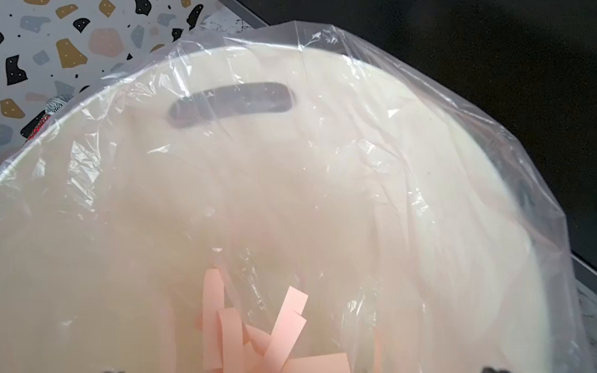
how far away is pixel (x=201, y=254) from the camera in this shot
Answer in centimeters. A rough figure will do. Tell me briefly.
Somewhere near 31 centimetres.
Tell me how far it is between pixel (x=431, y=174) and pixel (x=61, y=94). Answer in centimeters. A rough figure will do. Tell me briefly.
Roughly 68 centimetres.
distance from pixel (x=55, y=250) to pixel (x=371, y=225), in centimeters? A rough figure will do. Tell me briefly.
Roughly 22 centimetres.
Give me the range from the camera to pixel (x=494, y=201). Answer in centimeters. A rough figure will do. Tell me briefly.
Somewhere near 17 centimetres.
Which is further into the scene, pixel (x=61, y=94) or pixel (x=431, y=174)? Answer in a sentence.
Pixel (x=61, y=94) is the more distant one.
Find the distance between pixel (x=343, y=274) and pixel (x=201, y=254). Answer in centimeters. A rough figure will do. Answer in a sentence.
My estimate is 13 centimetres.
